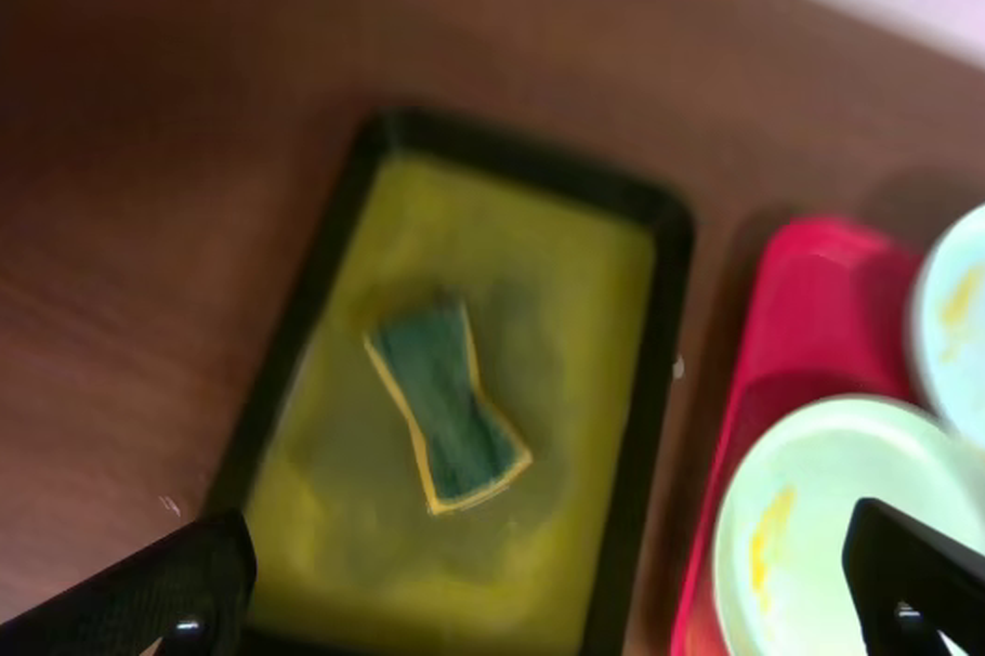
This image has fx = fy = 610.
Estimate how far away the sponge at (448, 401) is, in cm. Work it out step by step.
Real size ≈ 10.0 cm
Opposite edges: (413, 311), (486, 498)
Size in pixels = √((486 - 413)² + (498 - 311)²) = 201 px
Distance from the camera = focal length · real size / size in pixels = 610 · 10.0 / 201 = 30.3 cm
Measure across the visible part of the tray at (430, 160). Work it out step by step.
Real size ≈ 20.5 cm
Opposite edges: (261, 368), (656, 440)
Size in pixels = √((656 - 261)² + (440 - 368)²) = 402 px
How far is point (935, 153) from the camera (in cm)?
43.8
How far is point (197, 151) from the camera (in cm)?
33.2
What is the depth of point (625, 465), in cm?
32.0
